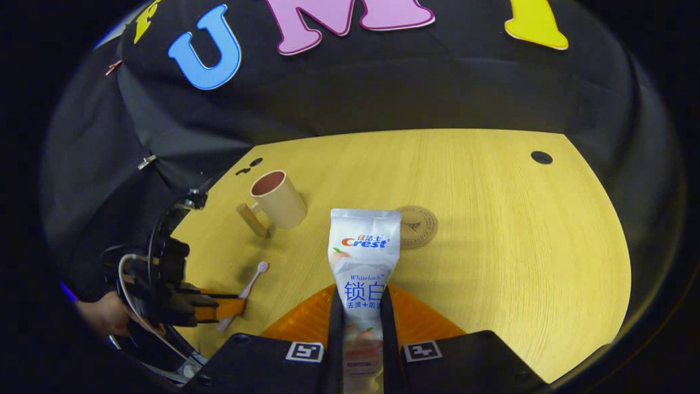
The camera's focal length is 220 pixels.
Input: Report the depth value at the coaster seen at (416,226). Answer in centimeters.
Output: 32.9
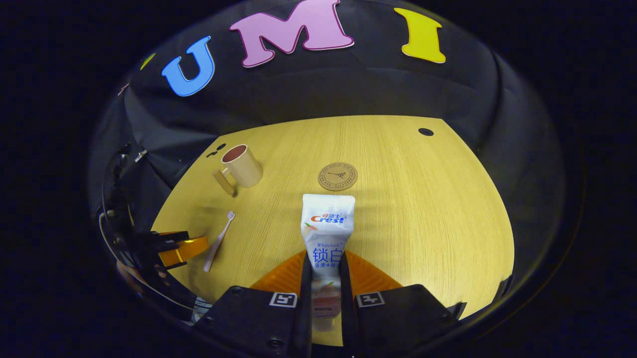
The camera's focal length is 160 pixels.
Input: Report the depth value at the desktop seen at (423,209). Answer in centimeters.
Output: 25.8
